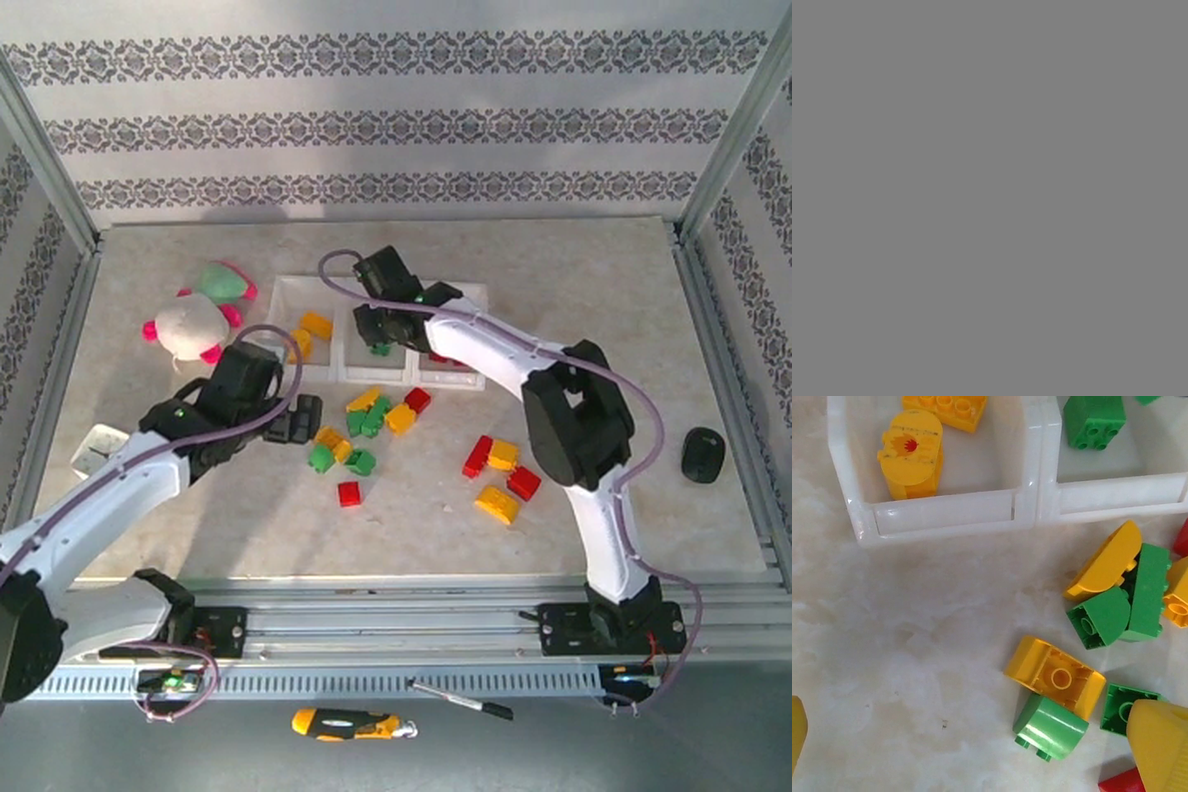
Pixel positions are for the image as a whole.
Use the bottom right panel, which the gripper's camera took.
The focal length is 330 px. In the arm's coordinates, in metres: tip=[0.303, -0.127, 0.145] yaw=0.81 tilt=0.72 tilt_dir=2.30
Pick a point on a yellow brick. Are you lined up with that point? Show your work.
Yellow brick: at (1053, 677)
Spot straight below the gripper: (952, 698)
Gap right in the picture ≈ 0.065 m
Gap up in the picture ≈ 0.013 m
Picture right, in the arm's axes = (cos(yaw), sin(yaw)) = (cos(0.81), sin(0.81)) = (0.689, 0.724)
Picture up, in the arm's axes = (-sin(yaw), cos(yaw)) = (-0.724, 0.689)
Move = gap right · picture right + gap up · picture up = 0.065 · (0.689, 0.724) + 0.013 · (-0.724, 0.689) = (0.035, 0.056) m
Target = tip + move = (0.303, -0.127) + (0.035, 0.056) = (0.338, -0.071) m
Distance to move = √(0.035² + 0.056²) = 0.066 m
Lined up (within 0.02 m)? 0.066 ≥ 0.02, so no
